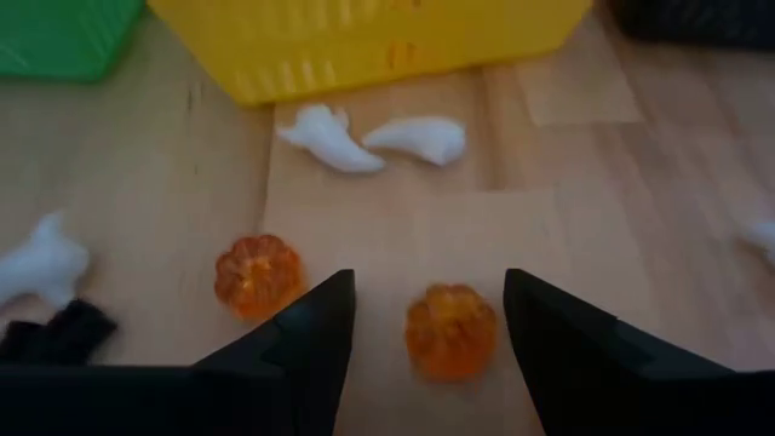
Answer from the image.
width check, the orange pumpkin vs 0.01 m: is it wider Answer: yes
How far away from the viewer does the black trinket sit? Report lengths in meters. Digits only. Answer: 0.10
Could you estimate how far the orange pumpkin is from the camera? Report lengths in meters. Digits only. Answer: 0.10
